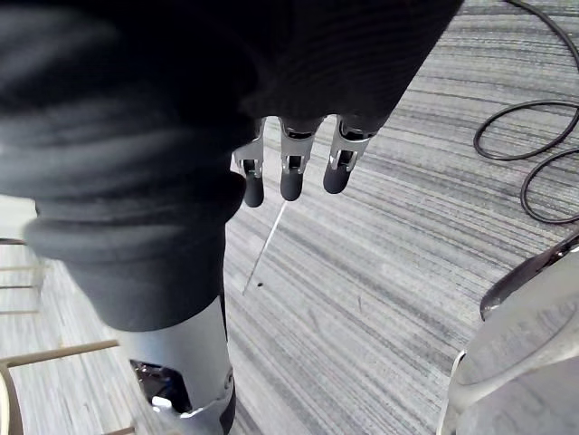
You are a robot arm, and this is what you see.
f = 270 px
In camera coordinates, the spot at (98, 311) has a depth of 5.9 centimetres.
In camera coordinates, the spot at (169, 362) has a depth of 6.4 centimetres.
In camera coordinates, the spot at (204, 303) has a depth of 6.4 centimetres.
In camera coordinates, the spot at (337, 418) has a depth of 47.4 centimetres.
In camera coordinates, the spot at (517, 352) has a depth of 11.0 centimetres.
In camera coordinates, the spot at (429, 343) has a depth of 39.6 centimetres.
